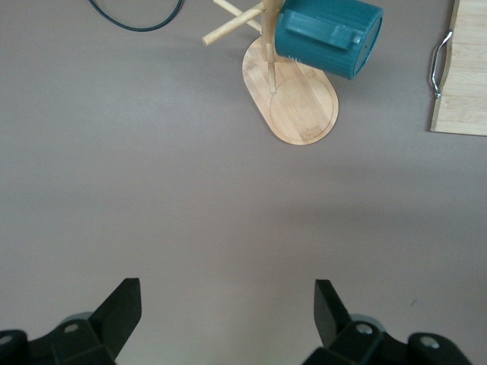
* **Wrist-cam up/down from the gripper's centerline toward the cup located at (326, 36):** Up
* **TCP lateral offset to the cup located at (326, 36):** 92 mm right
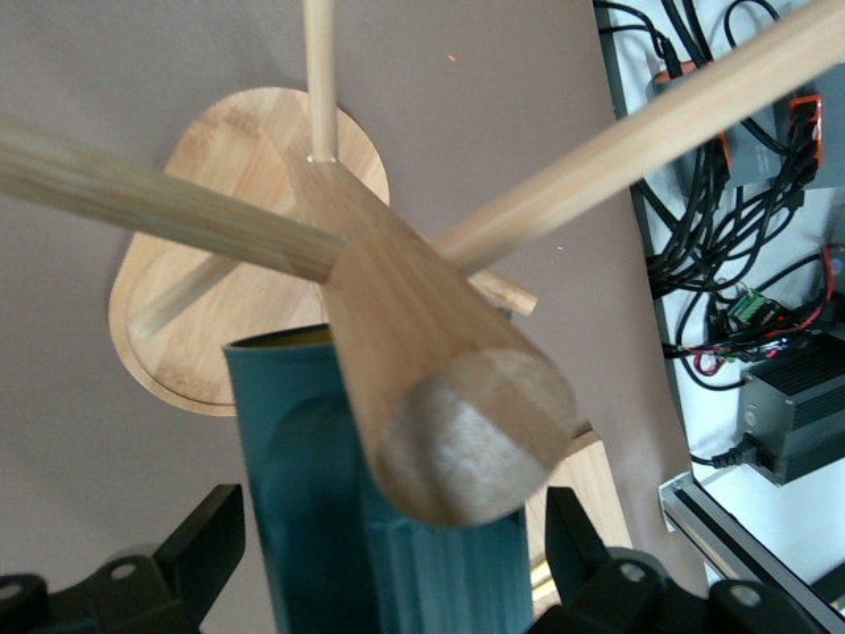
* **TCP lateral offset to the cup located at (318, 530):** 9 mm left
